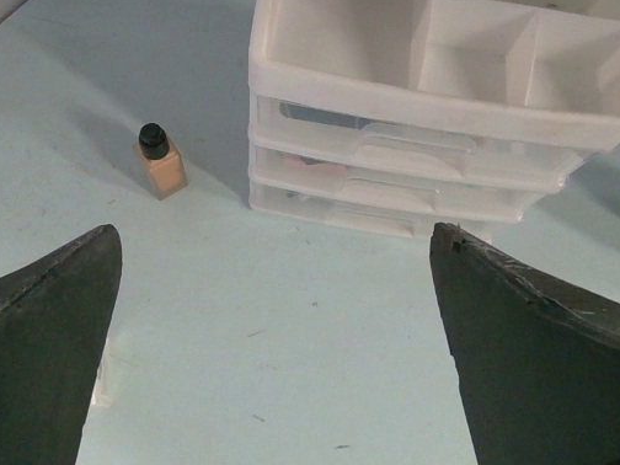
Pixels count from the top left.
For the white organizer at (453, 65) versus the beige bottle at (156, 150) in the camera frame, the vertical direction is up.
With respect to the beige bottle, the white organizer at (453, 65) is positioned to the right in the frame.
